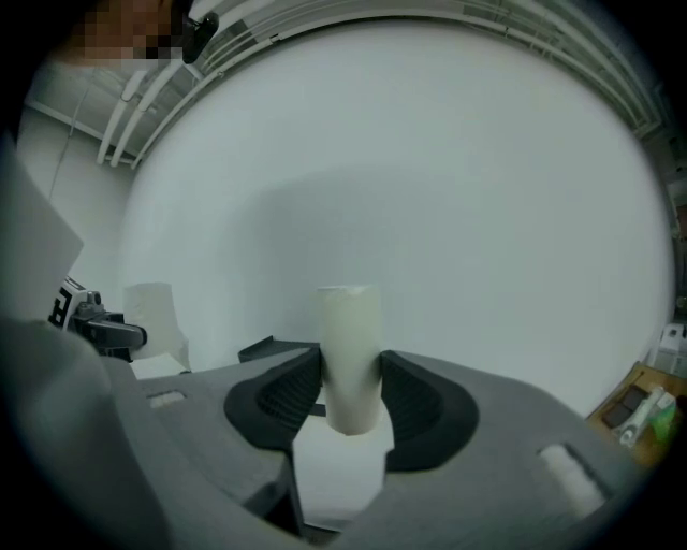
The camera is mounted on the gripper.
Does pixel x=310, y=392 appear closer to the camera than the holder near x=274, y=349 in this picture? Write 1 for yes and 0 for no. 1
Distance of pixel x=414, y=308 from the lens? 22.8 centimetres
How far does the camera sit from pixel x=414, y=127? 24.0 centimetres
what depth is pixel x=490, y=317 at 20.4 centimetres
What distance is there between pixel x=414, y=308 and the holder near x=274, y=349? 22.4 centimetres
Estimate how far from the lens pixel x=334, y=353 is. 10.2 centimetres
